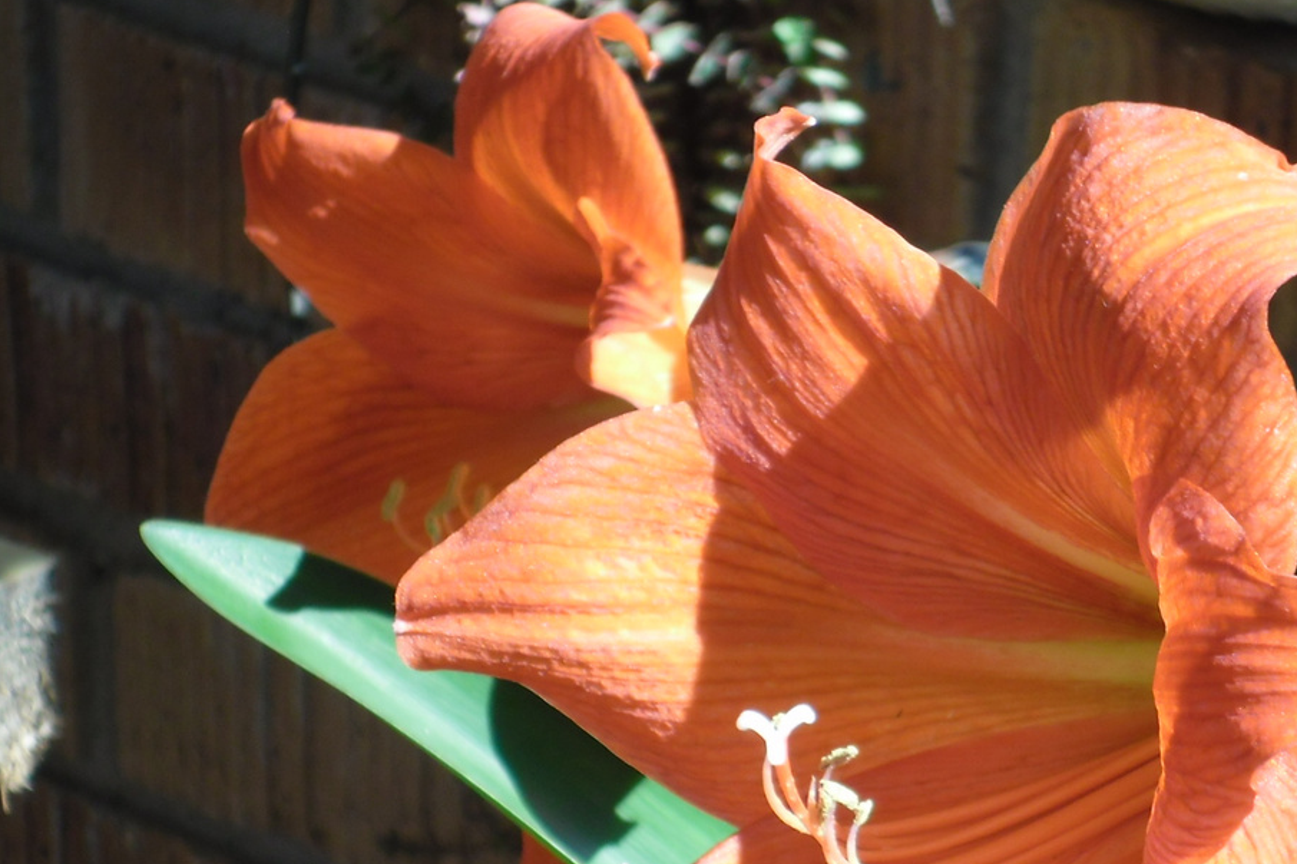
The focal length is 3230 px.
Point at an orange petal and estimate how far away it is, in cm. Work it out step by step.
Pixel: (723, 631)
Endpoints: (437, 549), (1118, 741)
Size in pixels = √((1118 − 437)² + (741 − 549)²) = 708 px
Actual size ≈ 9.0 cm
Depth = focal length × actual size / size in pixels = 3230 × 9.0 / 708 = 41.1 cm
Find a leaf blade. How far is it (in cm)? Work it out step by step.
Pixel: (443, 702)
Endpoints: (151, 520), (687, 863)
Size in pixels = √((687 − 151)² + (863 − 520)²) = 636 px
Actual size ≈ 8.9 cm
Depth = focal length × actual size / size in pixels = 3230 × 8.9 / 636 = 45.2 cm
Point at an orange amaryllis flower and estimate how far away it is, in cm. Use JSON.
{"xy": [953, 642], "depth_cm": 42.0}
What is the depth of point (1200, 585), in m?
0.348
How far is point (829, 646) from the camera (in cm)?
41.8
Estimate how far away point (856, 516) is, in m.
0.403
